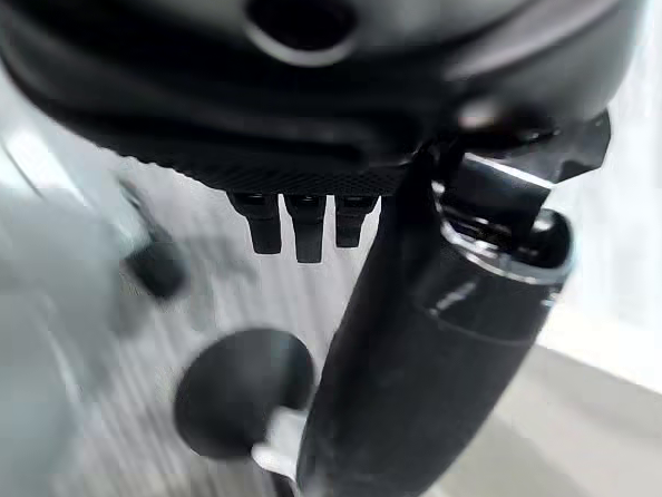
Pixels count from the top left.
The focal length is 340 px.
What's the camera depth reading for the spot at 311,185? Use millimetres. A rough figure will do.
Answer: approx. 76 mm
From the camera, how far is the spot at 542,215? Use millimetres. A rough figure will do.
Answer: approx. 66 mm
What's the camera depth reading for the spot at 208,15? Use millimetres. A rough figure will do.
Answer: approx. 45 mm
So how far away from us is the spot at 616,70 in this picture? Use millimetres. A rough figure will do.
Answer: approx. 65 mm
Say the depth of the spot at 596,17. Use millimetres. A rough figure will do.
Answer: approx. 43 mm
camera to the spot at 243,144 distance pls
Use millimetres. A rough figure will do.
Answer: approx. 62 mm
